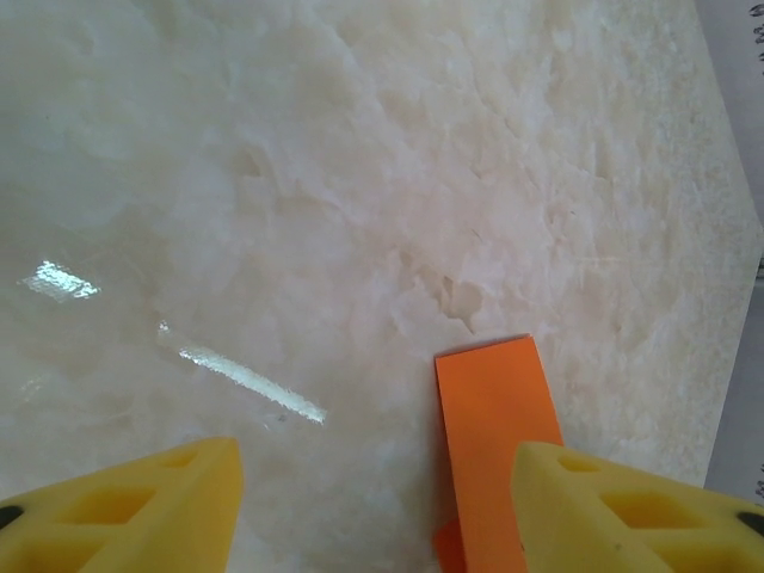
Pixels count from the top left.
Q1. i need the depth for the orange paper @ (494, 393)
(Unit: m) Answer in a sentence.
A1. The orange paper @ (494, 393) has a depth from the camera of 0.284 meters.

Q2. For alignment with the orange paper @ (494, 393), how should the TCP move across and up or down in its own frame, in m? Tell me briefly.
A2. Move 0.071 meters right and 0.108 meters down.

